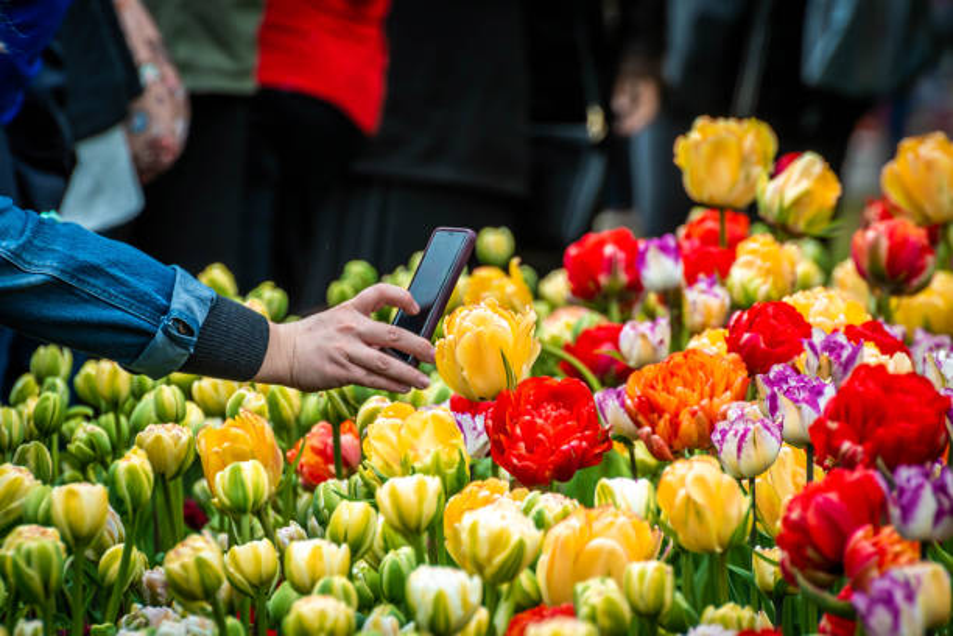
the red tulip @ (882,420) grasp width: 10 centimetres.
